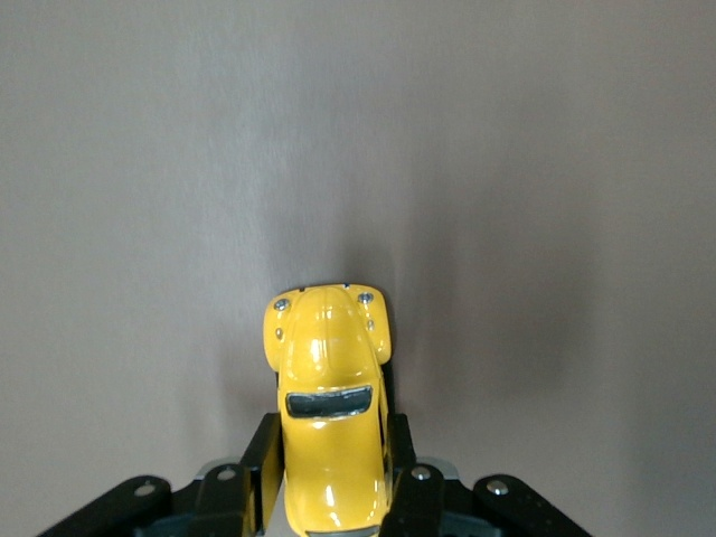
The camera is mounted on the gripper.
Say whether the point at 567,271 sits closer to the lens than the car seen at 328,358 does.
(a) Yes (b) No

b

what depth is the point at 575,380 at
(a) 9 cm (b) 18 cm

b

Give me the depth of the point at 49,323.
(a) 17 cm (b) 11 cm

a

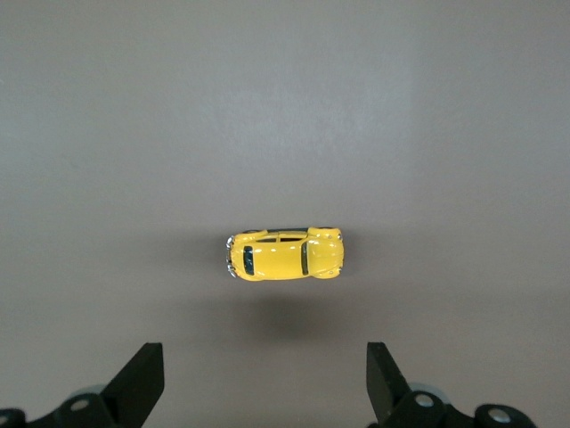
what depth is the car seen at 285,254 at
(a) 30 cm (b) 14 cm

a

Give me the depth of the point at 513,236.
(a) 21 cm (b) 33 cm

b

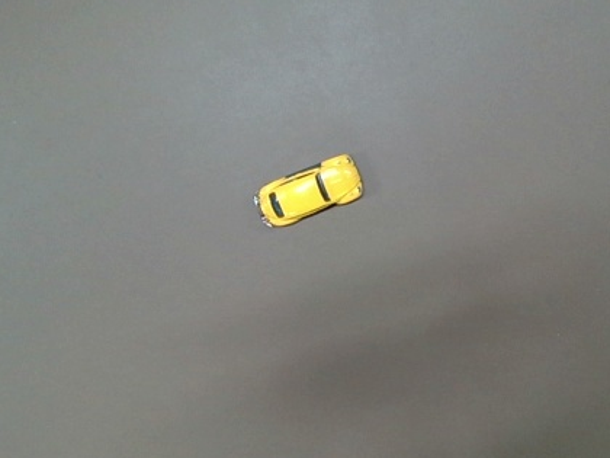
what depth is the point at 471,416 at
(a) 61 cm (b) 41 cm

a

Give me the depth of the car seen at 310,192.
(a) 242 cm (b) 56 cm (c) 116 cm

b

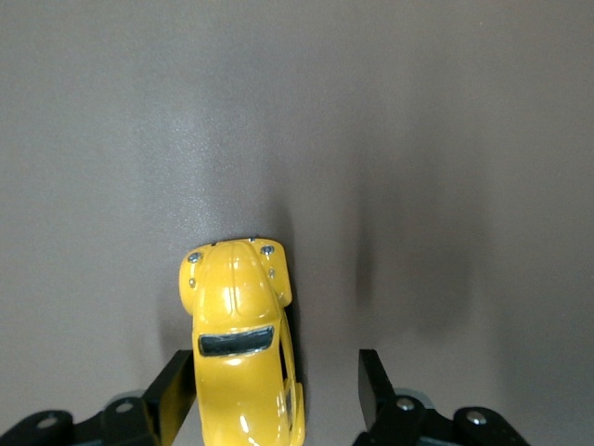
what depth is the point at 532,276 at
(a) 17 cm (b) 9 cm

a

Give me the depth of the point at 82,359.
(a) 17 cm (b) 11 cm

a

